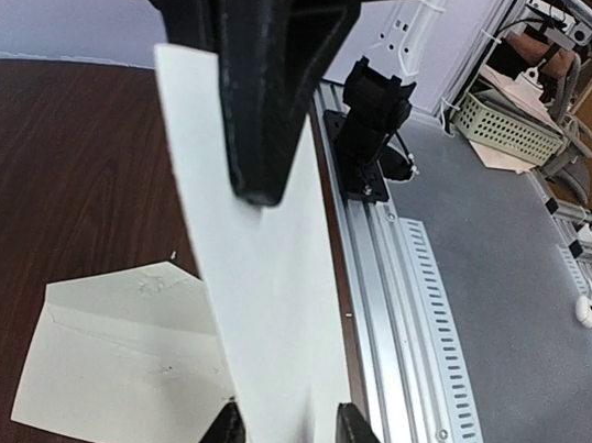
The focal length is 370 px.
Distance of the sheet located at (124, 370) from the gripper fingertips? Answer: 0.228 m
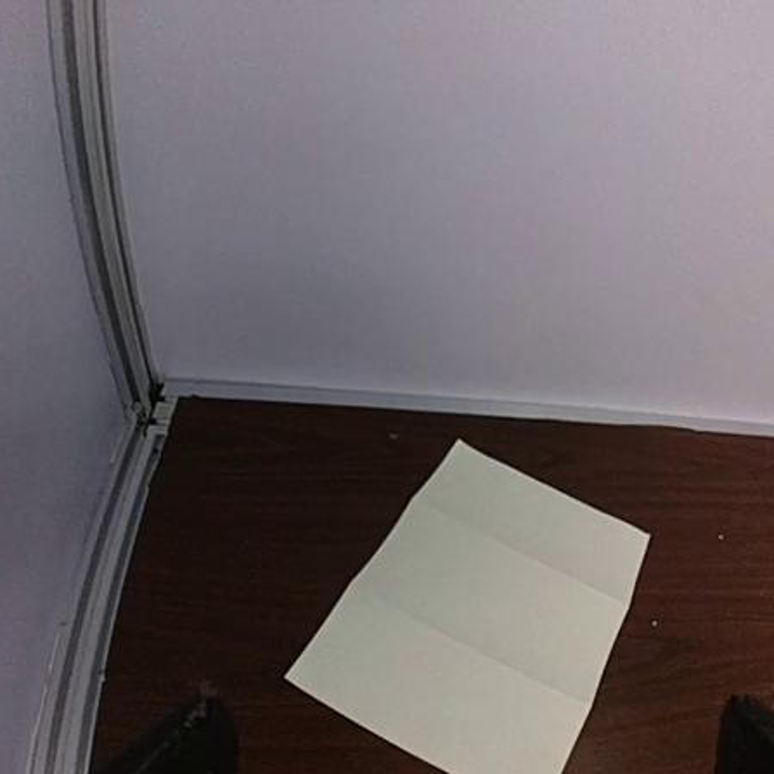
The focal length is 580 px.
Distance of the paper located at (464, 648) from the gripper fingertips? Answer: 0.304 m
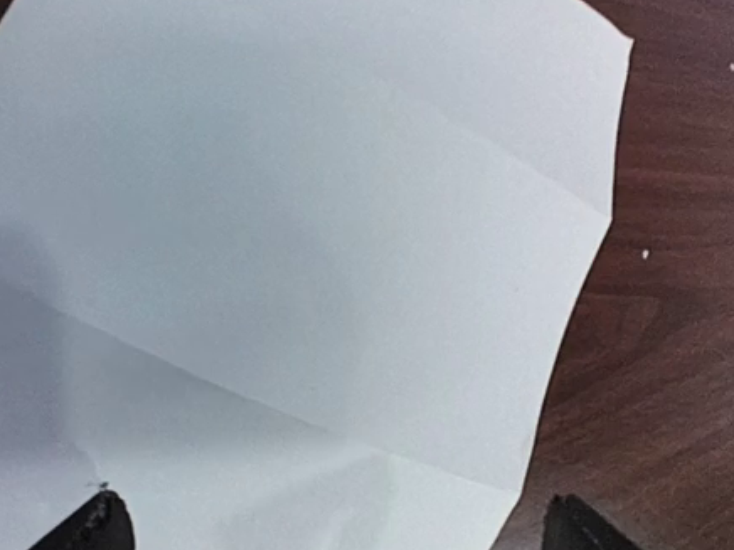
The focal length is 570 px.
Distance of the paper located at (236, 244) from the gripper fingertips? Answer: 0.074 m
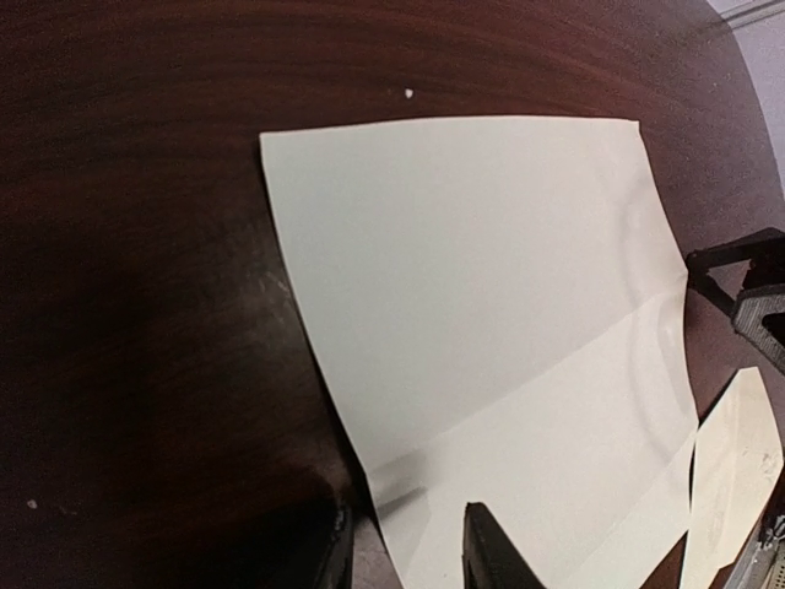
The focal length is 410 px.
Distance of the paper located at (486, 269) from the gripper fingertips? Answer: 0.073 m
